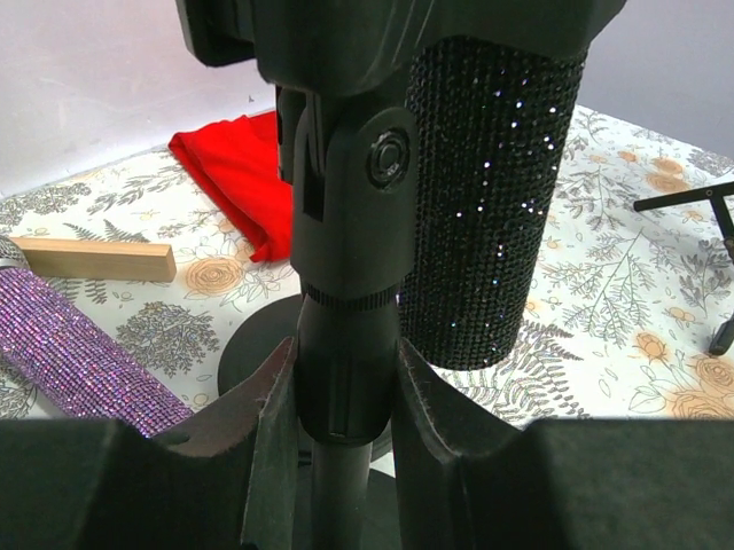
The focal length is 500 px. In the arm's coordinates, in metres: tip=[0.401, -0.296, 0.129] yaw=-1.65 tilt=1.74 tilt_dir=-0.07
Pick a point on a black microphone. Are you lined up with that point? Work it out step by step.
Black microphone: pixel (491, 92)
Spot straight below the gripper: (336, 513)
Error right in the image ≈ 0.024 m
Error up in the image ≈ -0.004 m
Image right, in the arm's axes = (cos(yaw), sin(yaw)) = (cos(-1.65), sin(-1.65)) = (-0.079, -0.997)
Image up, in the arm's axes = (-sin(yaw), cos(yaw)) = (0.997, -0.079)
Move = error right × image right + error up × image up = 0.024 × (-0.079, -0.997) + (-0.004) × (0.997, -0.079) = (-0.006, -0.024) m
Target = tip + move = (0.401, -0.296) + (-0.006, -0.024) = (0.395, -0.320) m
Distance to move = √((-0.006)² + (-0.024)²) = 0.025 m
Lined up (within 0.02 m)? 0.025 ≥ 0.02, so no
